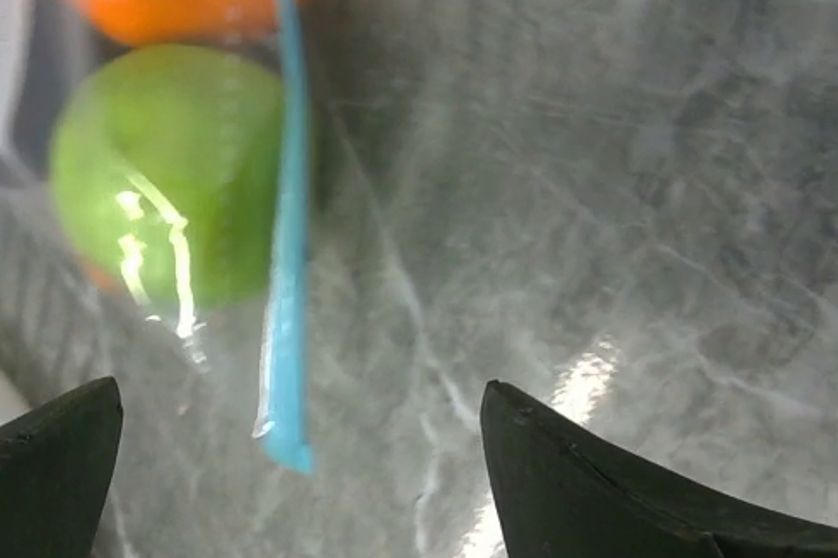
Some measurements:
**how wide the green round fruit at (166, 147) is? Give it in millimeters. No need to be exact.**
Approximately 61 millimetres.

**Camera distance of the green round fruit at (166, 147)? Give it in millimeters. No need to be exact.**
Approximately 168 millimetres.

